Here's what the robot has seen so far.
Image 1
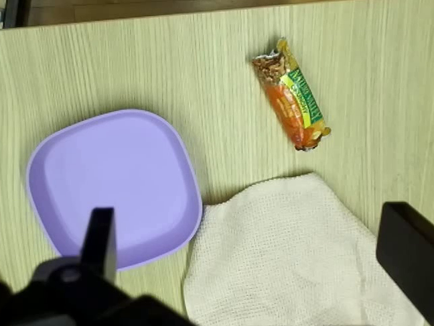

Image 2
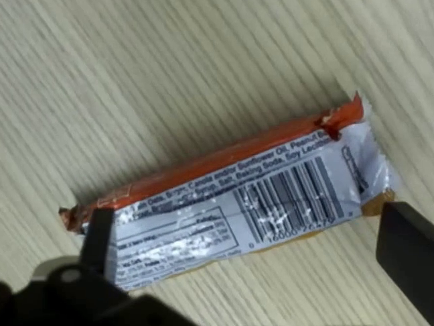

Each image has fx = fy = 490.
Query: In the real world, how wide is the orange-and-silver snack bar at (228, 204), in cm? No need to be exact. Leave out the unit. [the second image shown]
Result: 4
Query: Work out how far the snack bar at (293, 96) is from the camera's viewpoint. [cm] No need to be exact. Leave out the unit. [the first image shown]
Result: 53
